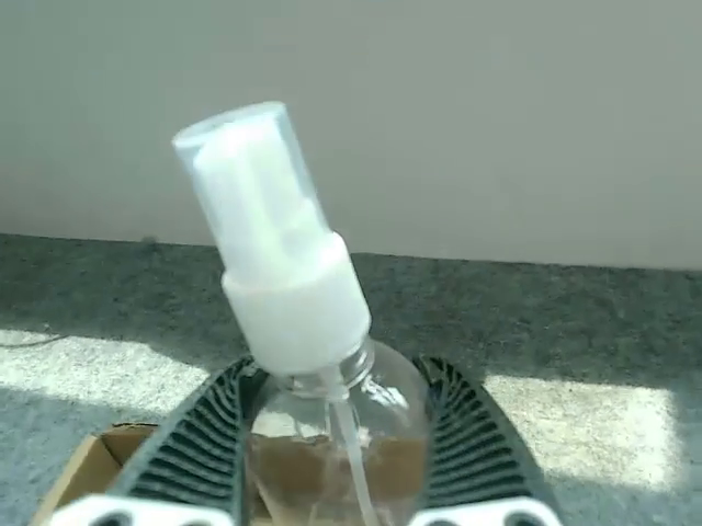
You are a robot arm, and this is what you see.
Between the spot at (x=336, y=111) and the open cardboard box located at (x=82, y=472), the more distant from the lens is the spot at (x=336, y=111).
Between the spot at (x=613, y=98) and the spot at (x=139, y=174), the more distant from the lens is the spot at (x=139, y=174).
Between the spot at (x=453, y=389) and the spot at (x=638, y=406), the more distant from the lens is the spot at (x=638, y=406).
The range from the camera to the spot at (x=318, y=100) is 29 cm.
In camera coordinates, the spot at (x=178, y=19) has a depth of 28 cm.
Measured point to point, the spot at (x=613, y=98) and the spot at (x=638, y=406) are 16 cm apart.
